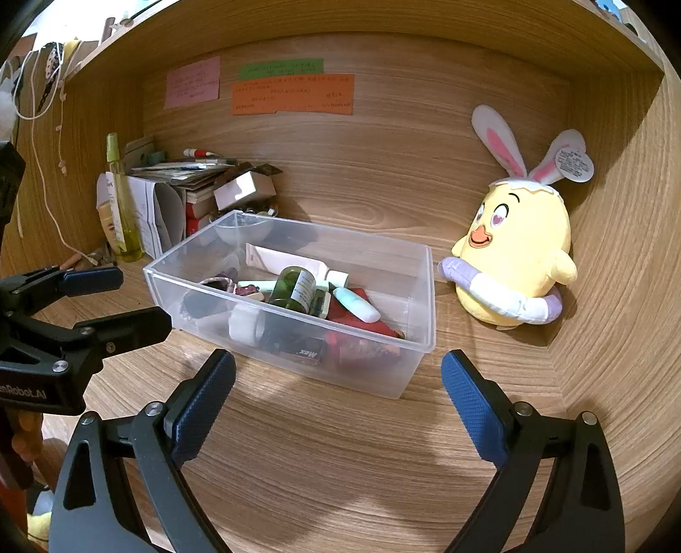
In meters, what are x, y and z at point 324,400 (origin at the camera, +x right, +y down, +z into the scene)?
(-0.013, 0.102, 0.202)

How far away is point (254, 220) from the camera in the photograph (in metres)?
0.327

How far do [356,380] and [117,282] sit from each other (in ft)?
0.689

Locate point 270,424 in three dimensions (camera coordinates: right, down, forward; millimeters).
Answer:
(-54, 113, 178)

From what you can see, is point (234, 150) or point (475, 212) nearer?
point (475, 212)

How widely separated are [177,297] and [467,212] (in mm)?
383

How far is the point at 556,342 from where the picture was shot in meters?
0.239

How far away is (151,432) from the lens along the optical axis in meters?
0.053

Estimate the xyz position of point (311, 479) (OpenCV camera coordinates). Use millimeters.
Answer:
(-20, 139, 143)

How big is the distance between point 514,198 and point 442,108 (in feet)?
0.540

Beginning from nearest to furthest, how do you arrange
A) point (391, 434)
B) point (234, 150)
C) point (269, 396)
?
point (391, 434), point (269, 396), point (234, 150)

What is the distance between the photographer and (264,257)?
0.339m

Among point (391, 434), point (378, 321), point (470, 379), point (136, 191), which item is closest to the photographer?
point (470, 379)

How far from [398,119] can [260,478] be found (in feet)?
1.384

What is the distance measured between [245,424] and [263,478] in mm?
47

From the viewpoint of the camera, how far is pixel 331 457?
0.159 meters

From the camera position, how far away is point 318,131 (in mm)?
355

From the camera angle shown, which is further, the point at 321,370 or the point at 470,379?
the point at 321,370

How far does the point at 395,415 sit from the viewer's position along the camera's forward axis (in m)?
0.194

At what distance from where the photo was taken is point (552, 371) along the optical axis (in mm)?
224

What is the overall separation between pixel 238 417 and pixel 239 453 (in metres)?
0.032

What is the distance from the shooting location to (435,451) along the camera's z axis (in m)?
0.164

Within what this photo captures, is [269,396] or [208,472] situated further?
[269,396]
